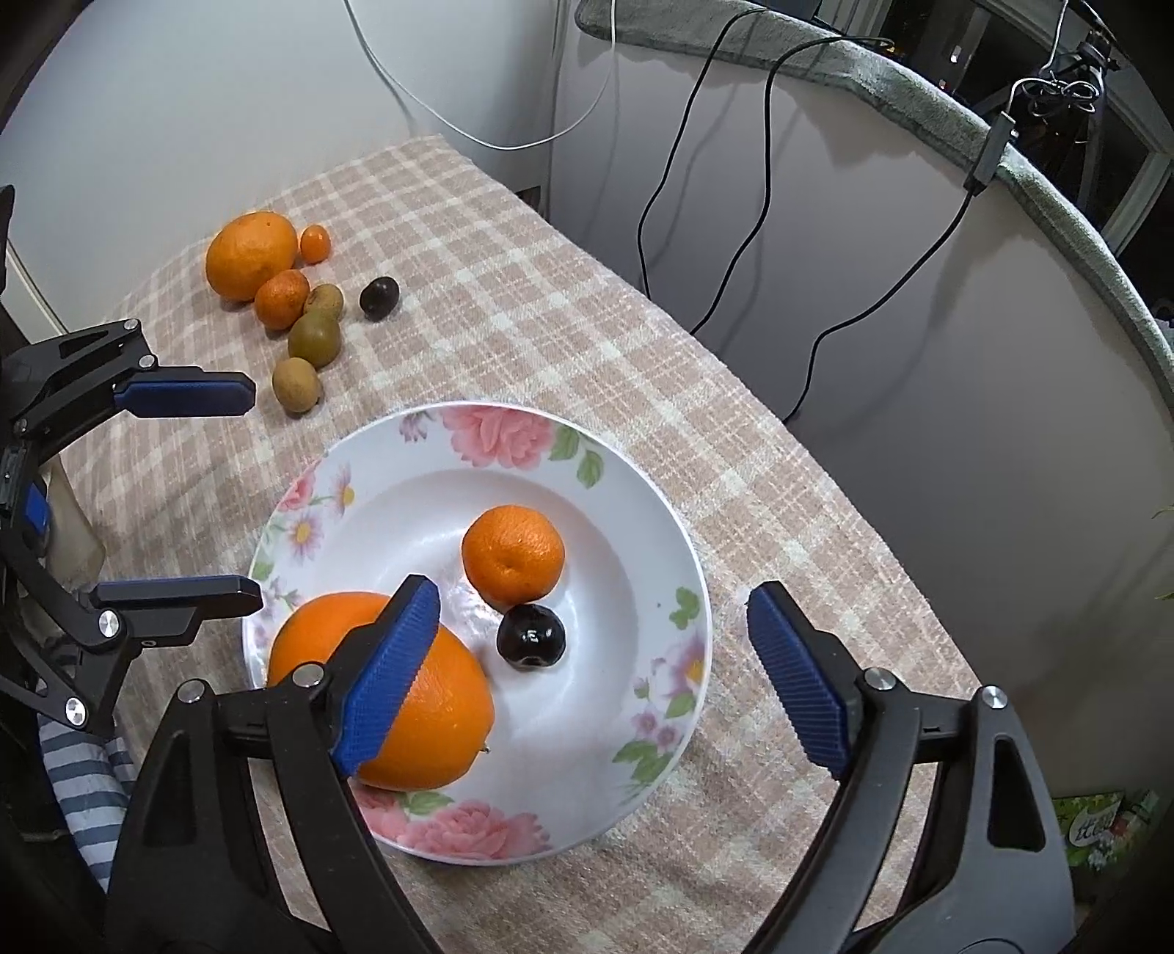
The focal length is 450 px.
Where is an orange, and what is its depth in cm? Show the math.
Pixel: (511, 551)
Opposite edges: (464, 568), (562, 540)
Apparent span = sqrt((562 - 464)**2 + (568 - 540)**2) = 102 px
True span ~ 3.7 cm
Distance from the camera = focal length * true span / apparent span = 450 * 3.7 / 102 = 16.3 cm
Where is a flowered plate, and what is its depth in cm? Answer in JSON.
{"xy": [585, 737], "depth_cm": 14.6}
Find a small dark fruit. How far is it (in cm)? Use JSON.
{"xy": [532, 637], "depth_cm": 15.2}
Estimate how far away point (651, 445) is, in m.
0.225
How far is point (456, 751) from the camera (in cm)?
10.8
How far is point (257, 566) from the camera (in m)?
0.142
